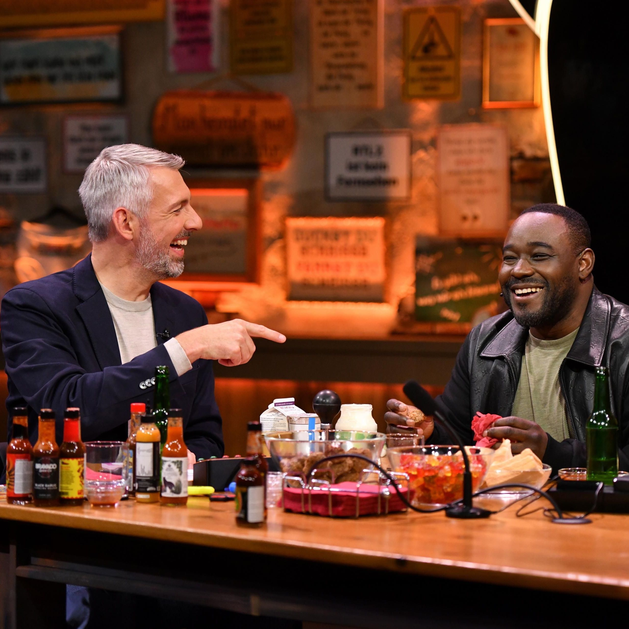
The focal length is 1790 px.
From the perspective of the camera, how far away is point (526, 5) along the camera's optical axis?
8.72 metres

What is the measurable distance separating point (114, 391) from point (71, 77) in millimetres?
6251

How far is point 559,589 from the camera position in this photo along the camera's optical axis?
103 inches

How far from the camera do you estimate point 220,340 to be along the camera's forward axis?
4578 millimetres

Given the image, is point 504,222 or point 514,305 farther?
point 504,222

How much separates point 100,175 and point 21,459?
6.45 feet

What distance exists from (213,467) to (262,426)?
2.54 ft

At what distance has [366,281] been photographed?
30.8ft

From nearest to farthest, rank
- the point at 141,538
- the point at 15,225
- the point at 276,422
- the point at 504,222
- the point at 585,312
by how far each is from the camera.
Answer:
the point at 141,538 → the point at 276,422 → the point at 585,312 → the point at 504,222 → the point at 15,225

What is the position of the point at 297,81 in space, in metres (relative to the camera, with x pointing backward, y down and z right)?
(-9.63, -1.25, -0.09)

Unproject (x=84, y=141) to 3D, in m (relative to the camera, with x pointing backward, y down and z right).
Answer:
(-10.44, -1.01, -1.34)

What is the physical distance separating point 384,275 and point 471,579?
6640 millimetres

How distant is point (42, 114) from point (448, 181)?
278 cm

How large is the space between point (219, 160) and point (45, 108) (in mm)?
1280

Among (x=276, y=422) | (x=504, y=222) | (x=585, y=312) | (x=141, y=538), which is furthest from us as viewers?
(x=504, y=222)

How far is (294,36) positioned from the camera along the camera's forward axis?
9.62 metres

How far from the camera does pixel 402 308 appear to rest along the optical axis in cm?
929

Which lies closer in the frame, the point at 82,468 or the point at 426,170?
the point at 82,468

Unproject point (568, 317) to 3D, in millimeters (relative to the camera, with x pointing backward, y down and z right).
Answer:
(-5551, 10, 784)

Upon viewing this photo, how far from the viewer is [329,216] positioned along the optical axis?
31.3ft

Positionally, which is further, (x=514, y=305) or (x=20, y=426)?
(x=514, y=305)

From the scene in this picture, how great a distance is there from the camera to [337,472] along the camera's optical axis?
3.55m

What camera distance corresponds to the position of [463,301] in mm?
9078
